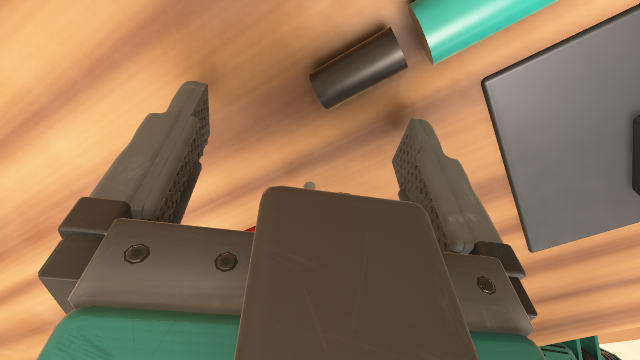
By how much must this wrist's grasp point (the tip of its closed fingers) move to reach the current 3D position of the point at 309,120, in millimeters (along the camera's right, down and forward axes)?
(-1, -7, 26)

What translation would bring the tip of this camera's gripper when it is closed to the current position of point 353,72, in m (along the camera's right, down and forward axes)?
(0.020, -0.022, -0.013)

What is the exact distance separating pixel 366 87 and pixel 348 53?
0.057ft

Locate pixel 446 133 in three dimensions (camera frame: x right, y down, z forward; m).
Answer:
(0.074, -0.027, 0.185)

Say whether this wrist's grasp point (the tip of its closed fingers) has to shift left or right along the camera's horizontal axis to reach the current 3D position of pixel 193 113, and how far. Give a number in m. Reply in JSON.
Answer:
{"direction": "left", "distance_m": 0.044}

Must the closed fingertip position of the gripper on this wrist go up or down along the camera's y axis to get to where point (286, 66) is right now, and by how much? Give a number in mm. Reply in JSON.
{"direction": "up", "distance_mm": 32}

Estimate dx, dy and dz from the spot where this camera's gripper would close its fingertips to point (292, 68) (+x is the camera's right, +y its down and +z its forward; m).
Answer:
(-0.009, -0.031, 0.007)

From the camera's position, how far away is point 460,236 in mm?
102

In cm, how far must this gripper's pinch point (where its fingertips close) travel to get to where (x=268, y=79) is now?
3.6

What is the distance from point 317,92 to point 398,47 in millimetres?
40

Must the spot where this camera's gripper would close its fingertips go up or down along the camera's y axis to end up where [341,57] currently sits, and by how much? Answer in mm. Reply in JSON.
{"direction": "up", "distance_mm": 30}

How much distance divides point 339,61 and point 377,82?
0.066ft

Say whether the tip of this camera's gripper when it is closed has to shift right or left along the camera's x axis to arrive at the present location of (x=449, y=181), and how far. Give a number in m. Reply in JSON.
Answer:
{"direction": "right", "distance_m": 0.054}

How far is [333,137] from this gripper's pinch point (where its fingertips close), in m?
0.035

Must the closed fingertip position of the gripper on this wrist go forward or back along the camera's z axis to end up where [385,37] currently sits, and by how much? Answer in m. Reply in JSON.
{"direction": "back", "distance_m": 0.019}

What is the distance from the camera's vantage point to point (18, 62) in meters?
0.164

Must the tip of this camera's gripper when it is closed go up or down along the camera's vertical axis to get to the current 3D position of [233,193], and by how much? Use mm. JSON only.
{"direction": "down", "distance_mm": 36}

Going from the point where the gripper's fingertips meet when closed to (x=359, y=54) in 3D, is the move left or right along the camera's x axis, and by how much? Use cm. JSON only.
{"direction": "right", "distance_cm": 2.3}

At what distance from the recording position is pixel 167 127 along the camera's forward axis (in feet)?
0.362

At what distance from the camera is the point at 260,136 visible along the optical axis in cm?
18.9
